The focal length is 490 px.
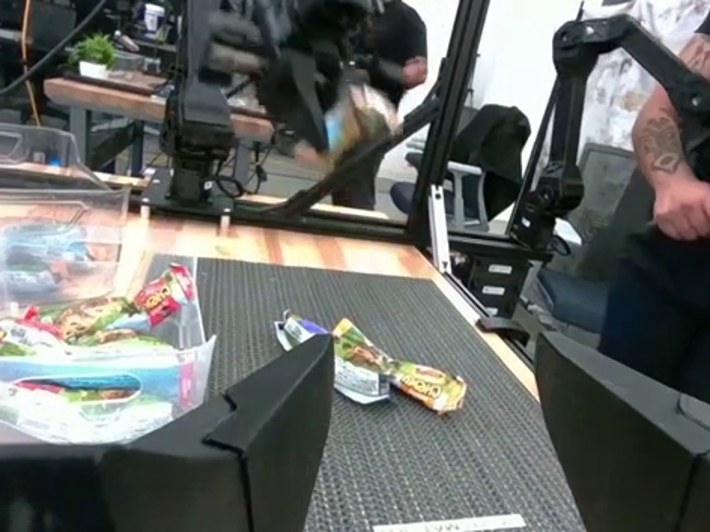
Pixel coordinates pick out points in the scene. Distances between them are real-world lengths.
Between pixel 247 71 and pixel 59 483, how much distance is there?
15.76 inches

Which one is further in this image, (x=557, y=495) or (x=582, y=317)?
(x=582, y=317)

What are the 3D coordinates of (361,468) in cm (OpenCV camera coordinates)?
(0.5, 13.8, 33.1)

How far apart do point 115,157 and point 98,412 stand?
323.8cm

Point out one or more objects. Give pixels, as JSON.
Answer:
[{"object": "person", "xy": [686, 206]}]

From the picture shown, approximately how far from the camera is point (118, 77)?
215.3 cm

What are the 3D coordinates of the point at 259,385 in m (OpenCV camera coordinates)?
(-0.015, 0.019, 0.079)

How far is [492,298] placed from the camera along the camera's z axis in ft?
2.974

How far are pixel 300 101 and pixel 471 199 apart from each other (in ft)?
8.010

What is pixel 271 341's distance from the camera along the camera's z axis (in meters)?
0.462

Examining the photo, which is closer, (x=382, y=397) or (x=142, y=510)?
(x=142, y=510)

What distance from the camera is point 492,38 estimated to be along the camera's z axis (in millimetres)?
3168

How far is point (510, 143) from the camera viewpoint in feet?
8.693

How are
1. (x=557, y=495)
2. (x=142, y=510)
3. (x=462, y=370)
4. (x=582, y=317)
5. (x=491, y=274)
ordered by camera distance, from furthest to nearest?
(x=582, y=317)
(x=491, y=274)
(x=462, y=370)
(x=557, y=495)
(x=142, y=510)

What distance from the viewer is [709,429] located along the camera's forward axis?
0.059 m

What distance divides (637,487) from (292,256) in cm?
62.2

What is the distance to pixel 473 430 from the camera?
39.1 cm

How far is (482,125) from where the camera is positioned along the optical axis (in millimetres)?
2718
